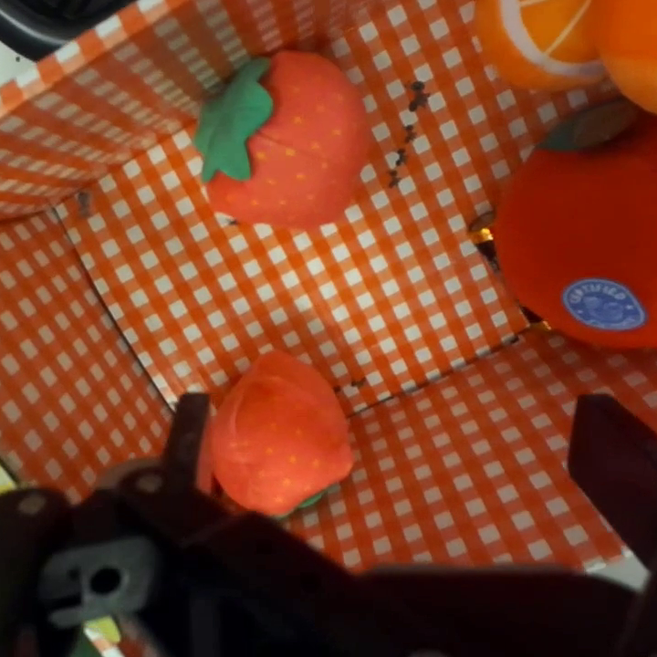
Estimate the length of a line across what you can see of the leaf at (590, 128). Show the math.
Physical span ≈ 2.7 cm
Edges: (547, 150), (635, 106)
Span in the image = sqrt((635 - 547)^2 + (150 - 106)^2) = 98 px
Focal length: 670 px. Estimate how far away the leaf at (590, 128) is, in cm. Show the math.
Distance = focal length * physical span / span in the image = 670 * 2.7 / 98 = 18.5 cm
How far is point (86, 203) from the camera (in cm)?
24.9
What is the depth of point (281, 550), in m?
0.091
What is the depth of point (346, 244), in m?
0.249
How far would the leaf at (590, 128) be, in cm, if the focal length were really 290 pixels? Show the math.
Distance = focal length * physical span / span in the image = 290 * 2.7 / 98 = 8.0 cm
